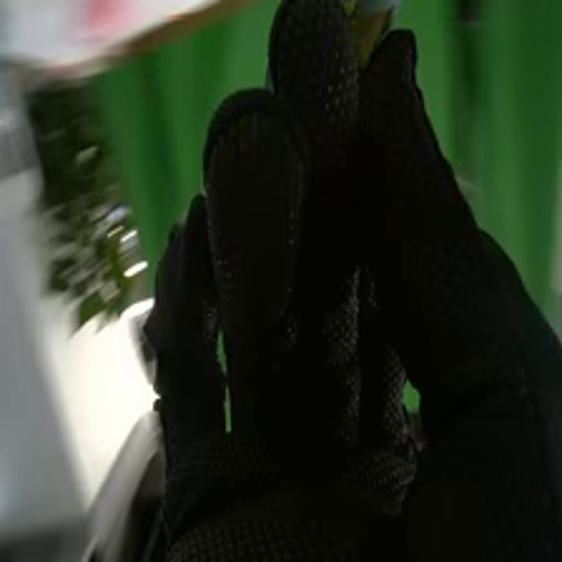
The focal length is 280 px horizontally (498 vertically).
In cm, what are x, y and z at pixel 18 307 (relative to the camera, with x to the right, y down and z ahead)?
(-203.0, 12.3, 215.4)

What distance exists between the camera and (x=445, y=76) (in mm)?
1069

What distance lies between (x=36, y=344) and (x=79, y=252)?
50.4cm

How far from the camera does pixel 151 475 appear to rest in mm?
2931

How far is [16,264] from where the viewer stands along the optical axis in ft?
6.932

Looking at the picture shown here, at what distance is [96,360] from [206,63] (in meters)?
2.230

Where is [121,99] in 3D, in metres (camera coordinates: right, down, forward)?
(-0.667, -0.416, 1.157)

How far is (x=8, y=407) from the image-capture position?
89.97 inches

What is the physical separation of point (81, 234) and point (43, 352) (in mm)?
592

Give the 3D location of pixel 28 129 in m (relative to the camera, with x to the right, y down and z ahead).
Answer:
(-1.923, -0.636, 2.121)

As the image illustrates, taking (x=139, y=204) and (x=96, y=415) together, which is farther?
(x=96, y=415)

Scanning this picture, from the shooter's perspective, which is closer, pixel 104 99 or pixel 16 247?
pixel 104 99

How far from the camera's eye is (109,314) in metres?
2.406

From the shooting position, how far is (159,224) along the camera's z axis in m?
1.248

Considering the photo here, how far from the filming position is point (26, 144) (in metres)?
2.091

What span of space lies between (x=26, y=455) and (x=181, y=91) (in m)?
2.470

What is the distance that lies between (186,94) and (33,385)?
214.8 cm

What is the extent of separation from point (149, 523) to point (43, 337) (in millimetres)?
1331

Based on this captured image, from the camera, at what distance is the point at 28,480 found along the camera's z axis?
241.1 cm

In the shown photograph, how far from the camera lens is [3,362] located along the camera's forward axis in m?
2.219

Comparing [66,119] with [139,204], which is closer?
[139,204]
